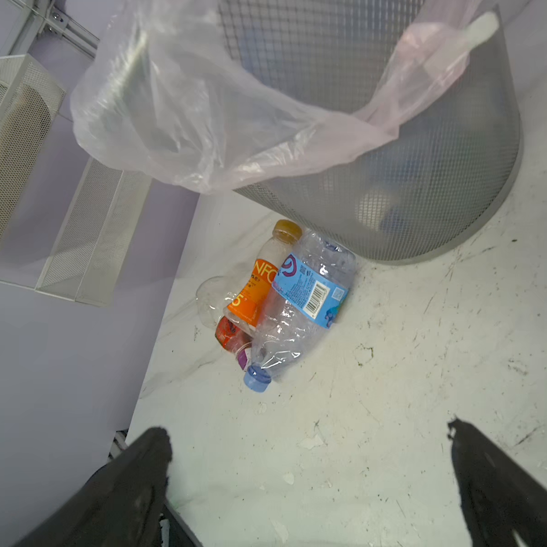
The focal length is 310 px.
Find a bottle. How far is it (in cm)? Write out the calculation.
Location: (315, 276)
Edges: (265, 301), (325, 332)
Size in pixels = √((325 − 265)² + (332 − 301)²) = 68 px
Real size ≈ 8.1 cm
Depth = focal length × real size / size in pixels = 310 × 8.1 / 68 = 36.9 cm
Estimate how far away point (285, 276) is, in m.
0.374
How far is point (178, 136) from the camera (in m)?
0.131
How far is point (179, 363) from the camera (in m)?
0.588
